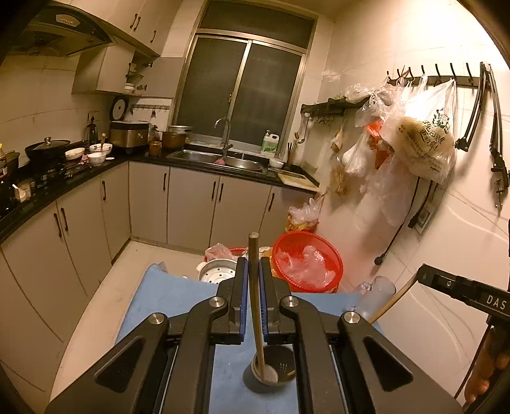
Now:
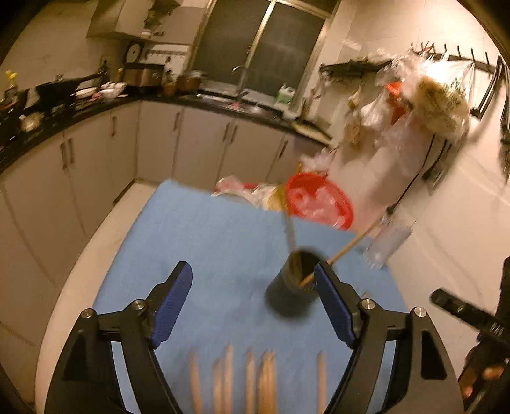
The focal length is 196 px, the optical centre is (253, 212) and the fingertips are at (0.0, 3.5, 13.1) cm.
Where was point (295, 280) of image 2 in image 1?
[261, 373]
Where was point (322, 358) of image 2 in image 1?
out of view
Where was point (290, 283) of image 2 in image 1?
[257, 376]
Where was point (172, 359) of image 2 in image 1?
out of view
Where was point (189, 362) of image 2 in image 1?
out of view
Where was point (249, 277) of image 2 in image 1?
[229, 360]
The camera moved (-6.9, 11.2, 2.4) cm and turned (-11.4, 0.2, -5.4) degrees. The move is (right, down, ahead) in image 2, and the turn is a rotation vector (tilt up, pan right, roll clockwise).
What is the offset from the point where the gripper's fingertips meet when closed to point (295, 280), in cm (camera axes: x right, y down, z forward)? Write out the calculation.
Same point in image 1: (261, 373)
Lens distortion: too large to triangulate
Depth by eye ≈ 25.1 cm
Right of the camera ≈ 5.6 cm
Down from the camera ≈ 9.2 cm
From the fingertips = (right, down, depth) - fingertips = (5.6, 9.2, 25.1) - (0.0, 3.5, 13.1) = (5.6, 5.7, 12.0) cm
Would the fingertips close on that exact spot? no
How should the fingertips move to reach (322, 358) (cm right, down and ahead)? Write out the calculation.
Same point in image 1: out of view, so can't triangulate
Depth by eye ≈ 24.3 cm
Right of the camera ≈ 11.5 cm
Down from the camera ≈ 24.3 cm
From the fingertips = (right, down, depth) - fingertips = (11.5, 24.3, 24.3) - (0.0, 3.5, 13.1) = (11.5, 20.8, 11.2) cm
Would the fingertips close on that exact spot? no
